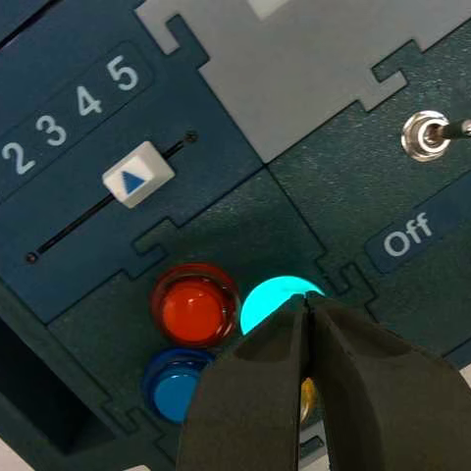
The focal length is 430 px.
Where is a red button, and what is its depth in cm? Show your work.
Position in the image: (195, 299)
Opposite edges: (152, 305), (238, 305)
Span in pixels = 238 − 152 = 86 px
Real span ≈ 3.0 cm
Distance from the camera = focal length × real span / span in pixels = 430 × 3.0 / 86 = 15.0 cm
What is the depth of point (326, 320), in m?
0.110
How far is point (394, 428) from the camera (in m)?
0.069
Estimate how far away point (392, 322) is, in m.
0.157
